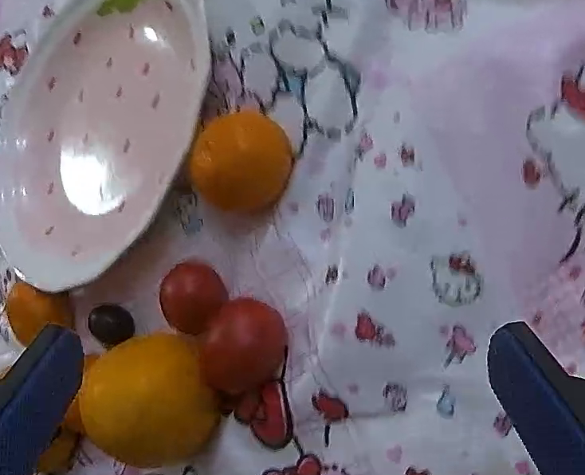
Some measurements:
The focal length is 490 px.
the spot at pixel <457, 334> to the spot at pixel <202, 158> dist (centimetres):
11.7
which farther the spot at pixel <449, 216> vs the spot at pixel <202, 158>:
spot at pixel <202, 158>
the spot at pixel <399, 1>/the spot at pixel <457, 334> farther from lens:
spot at pixel <399, 1>
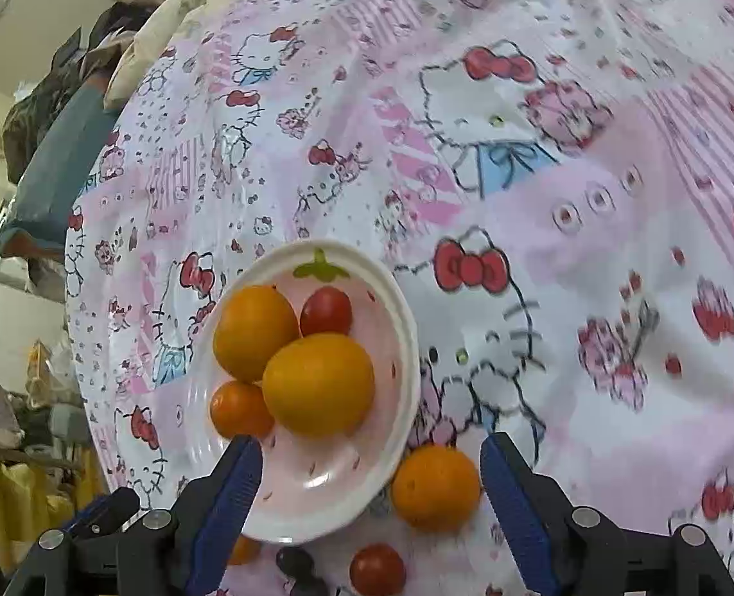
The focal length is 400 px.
the spot at pixel <547, 199> to the spot at pixel <202, 122> dist (centimetres):
43.0
which farther the spot at pixel <280, 475> vs the spot at pixel <173, 288>:
spot at pixel <173, 288>
the spot at pixel <693, 412>/the spot at pixel <88, 325> farther from lens:
spot at pixel <88, 325>
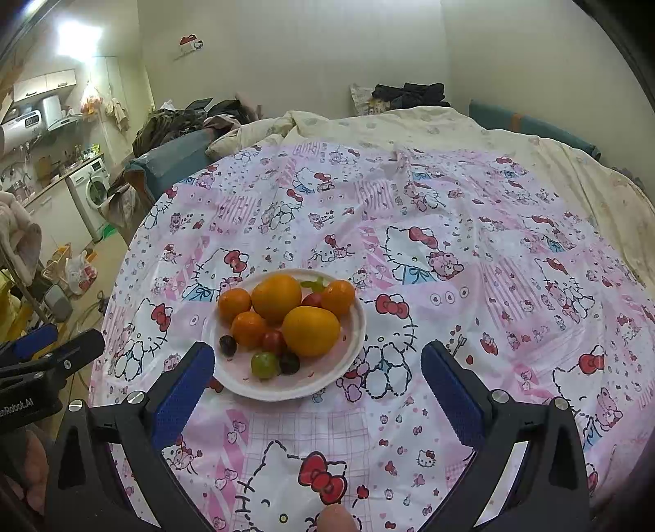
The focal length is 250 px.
the spot at pixel <341, 87> to the spot at pixel <412, 231> dist (centimetres):
140.9
which farther the spot at pixel <274, 89> vs the spot at pixel <428, 113>:
spot at pixel <274, 89>
the spot at pixel <310, 165>/the spot at pixel <387, 482> farther from lens:
spot at pixel <310, 165>
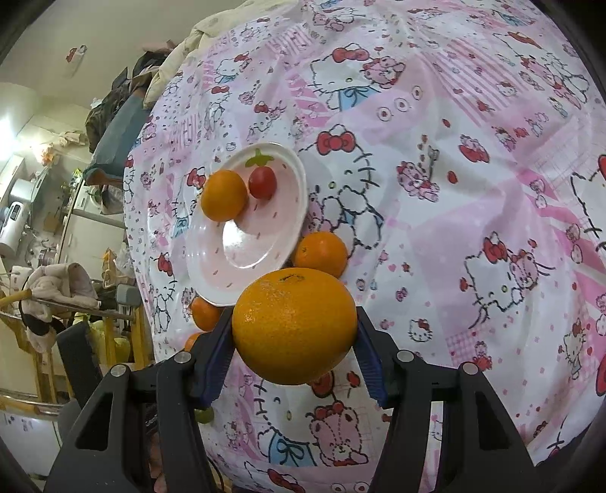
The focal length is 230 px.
the spot at pixel <395, 197> to the spot at pixel <479, 183> dist (centimetres):
7.3
which farther the spot at pixel <104, 241> vs the spot at pixel <395, 197>:
spot at pixel <104, 241>
the spot at pixel <356, 204>/the spot at pixel <458, 208> farther from lens:
spot at pixel <356, 204>
